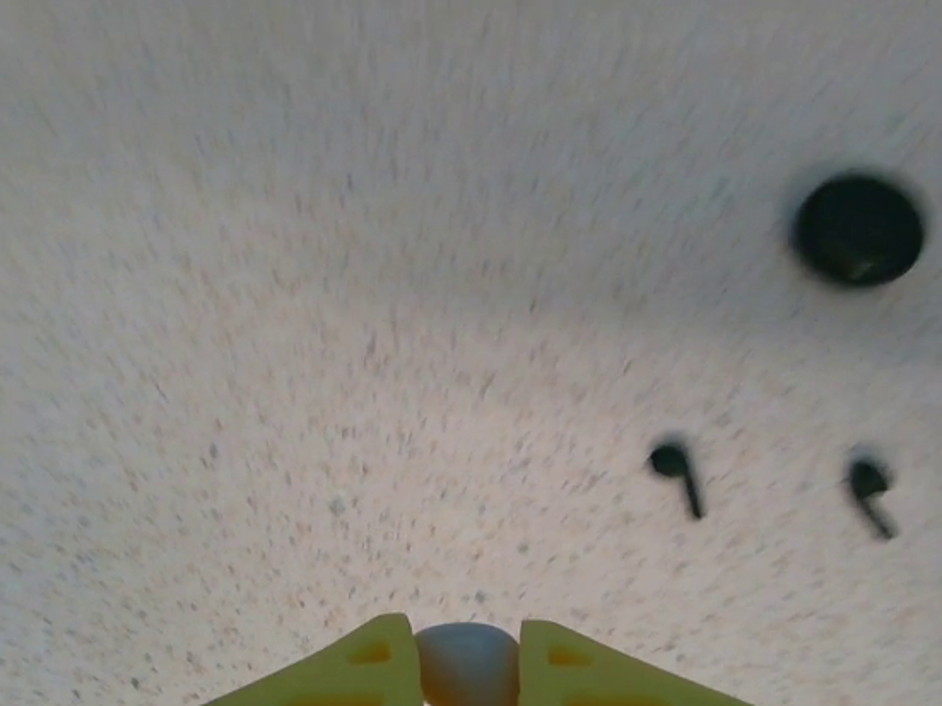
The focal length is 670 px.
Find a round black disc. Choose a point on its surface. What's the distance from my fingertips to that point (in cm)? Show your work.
Where the fingertips would meet: pixel (472, 659), depth ≈ 9.3 cm
Round black disc: pixel (857, 224), depth ≈ 26.4 cm
Forward = object depth - fingertip depth = 26.4 - 9.3 = 17.1 cm
Right of the fingertips ≈ 15.6 cm
Down from the fingertips ≈ -10.9 cm
Distance = √(forward² + right² + down²) = √(17.1² + 15.6² + (-10.9)²) = 25.6 cm
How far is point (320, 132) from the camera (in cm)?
32.6
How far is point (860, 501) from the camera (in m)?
0.260
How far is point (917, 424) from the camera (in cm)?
26.6
